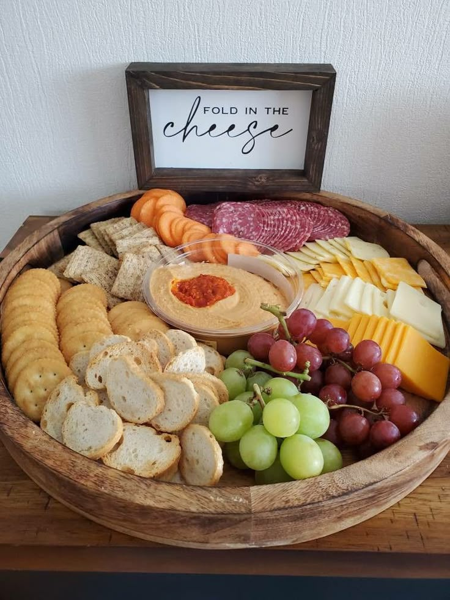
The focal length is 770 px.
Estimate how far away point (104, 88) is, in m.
0.639
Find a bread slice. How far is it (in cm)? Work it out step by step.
Position in the image: (145, 452)
Opposite edges: (103, 456), (180, 454)
Apparent span = √((180 − 103)² + (456 − 454)²) = 77 px
Actual span ≈ 4.6 cm
Depth = focal length × actual span ÷ apparent span = 770 × 4.6 ÷ 77 = 46.0 cm
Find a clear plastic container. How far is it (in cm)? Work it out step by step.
Position in the image: (246, 263)
Opposite edges: (144, 295), (302, 281)
Apparent span = √((302 − 144)² + (295 − 281)²) = 159 px
Actual span ≈ 12.5 cm
Depth = focal length × actual span ÷ apparent span = 770 × 12.5 ÷ 159 = 60.5 cm
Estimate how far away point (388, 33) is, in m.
0.607
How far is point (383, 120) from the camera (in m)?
0.653
